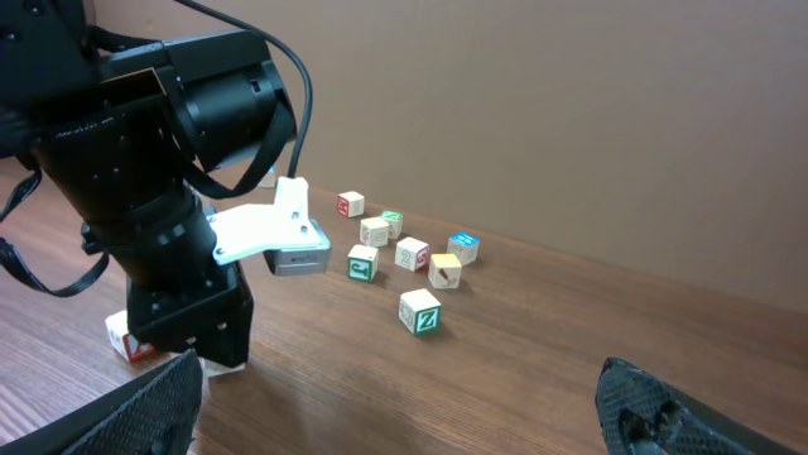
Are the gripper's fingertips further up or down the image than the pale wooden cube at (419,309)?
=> down
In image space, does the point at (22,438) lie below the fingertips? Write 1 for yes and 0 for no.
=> 1
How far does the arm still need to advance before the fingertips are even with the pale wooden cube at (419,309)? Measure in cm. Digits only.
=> 25.1
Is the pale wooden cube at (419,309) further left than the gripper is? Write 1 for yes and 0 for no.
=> 0
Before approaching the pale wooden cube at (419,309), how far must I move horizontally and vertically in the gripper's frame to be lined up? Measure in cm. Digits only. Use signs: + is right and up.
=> 1.7, -16.2
